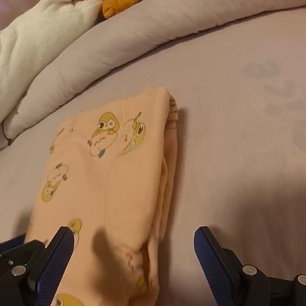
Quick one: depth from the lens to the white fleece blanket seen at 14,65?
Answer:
Approximately 345mm.
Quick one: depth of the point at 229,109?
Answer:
Approximately 180mm.
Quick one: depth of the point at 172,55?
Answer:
Approximately 286mm.
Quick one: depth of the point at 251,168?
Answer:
Approximately 142mm.
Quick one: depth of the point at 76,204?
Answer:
Approximately 168mm.
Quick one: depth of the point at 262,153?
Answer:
Approximately 143mm.
